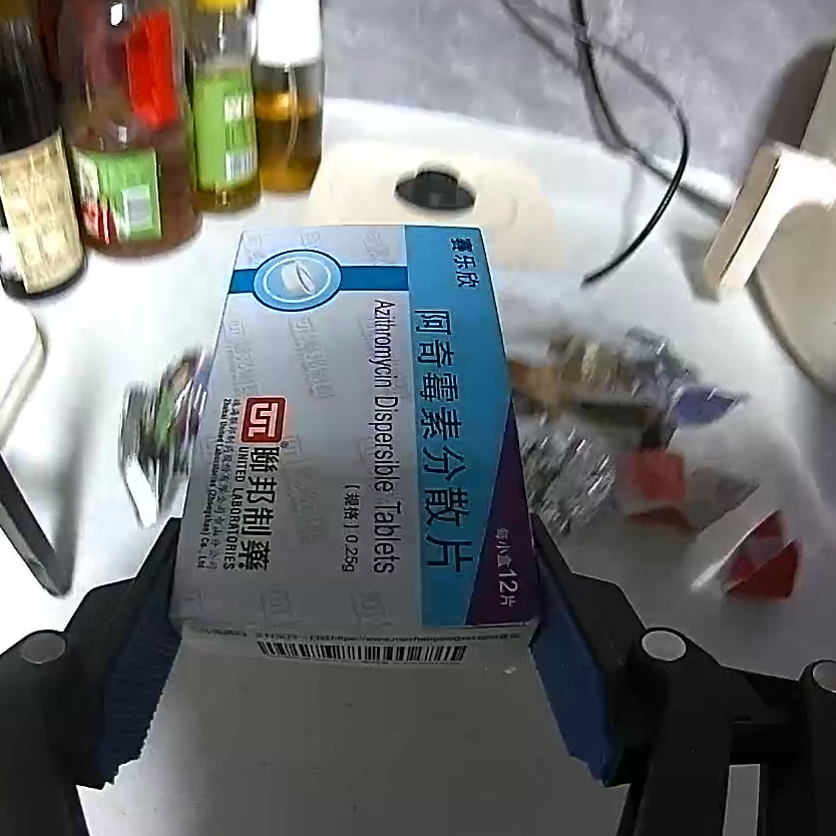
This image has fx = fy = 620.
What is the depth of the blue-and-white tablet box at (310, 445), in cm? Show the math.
Physical span ≈ 6.2 cm
Edges: (196, 445), (518, 445)
Apparent span = 518 − 196 = 322 px
Distance from the camera = focal length × physical span ÷ apparent span = 620 × 6.2 ÷ 322 = 11.9 cm
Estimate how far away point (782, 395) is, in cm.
33.2
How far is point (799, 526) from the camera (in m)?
0.258
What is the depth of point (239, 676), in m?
0.205
